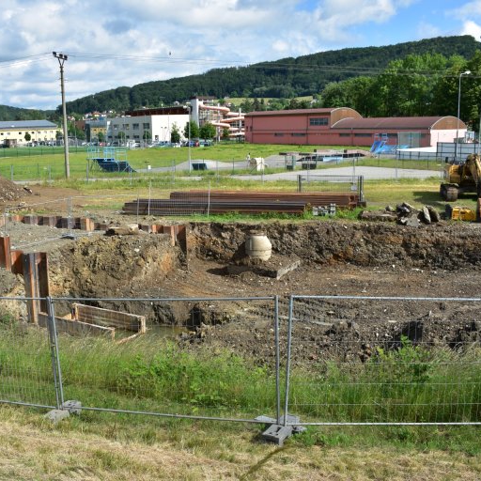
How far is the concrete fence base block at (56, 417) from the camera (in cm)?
694.1
